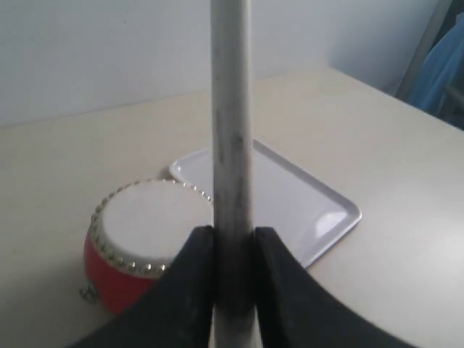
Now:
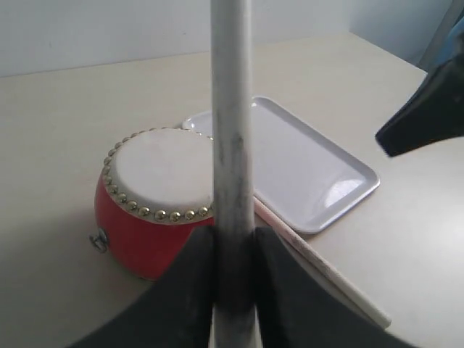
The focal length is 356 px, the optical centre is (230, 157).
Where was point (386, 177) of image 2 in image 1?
[367, 211]
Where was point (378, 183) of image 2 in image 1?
[361, 217]
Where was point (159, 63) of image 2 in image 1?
[146, 107]
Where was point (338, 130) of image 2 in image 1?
[321, 165]
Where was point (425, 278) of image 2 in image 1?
[410, 311]
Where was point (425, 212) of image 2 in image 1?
[407, 243]
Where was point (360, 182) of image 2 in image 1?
[343, 216]
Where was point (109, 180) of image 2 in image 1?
[97, 237]
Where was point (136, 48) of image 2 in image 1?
[124, 95]
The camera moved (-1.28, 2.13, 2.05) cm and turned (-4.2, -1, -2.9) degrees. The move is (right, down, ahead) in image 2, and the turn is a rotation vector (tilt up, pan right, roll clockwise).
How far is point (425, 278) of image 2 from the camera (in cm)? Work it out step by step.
In image 1: (410, 311)
Lens distortion: small
Corrected for the turn = (410, 311) rotated by (4.2, 1, 2.9) degrees = (405, 291)
Shift in x = 405 − 425 = -20 px
Pixels from centre = 405 − 230 = 175 px
Depth = (focal length × move right − pixels from centre × move ahead) / shift = (356 × (-1.28) − 175 × 2.05) / (-20) = (-455.68 − 358.75) / (-20) = -814.43 / (-20) = 40.7 cm
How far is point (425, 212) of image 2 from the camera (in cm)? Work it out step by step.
In image 1: (407, 243)
Lens distortion: small
Corrected for the turn = (407, 243) rotated by (4.2, 1, 2.9) degrees = (408, 225)
Shift in x = 408 − 425 = -17 px
Pixels from centre = 408 − 230 = 178 px
Depth = (focal length × move right − pixels from centre × move ahead) / shift = (356 × (-1.28) − 178 × 2.05) / (-17) = (-455.68 − 364.9) / (-17) = -820.58 / (-17) = 48.3 cm
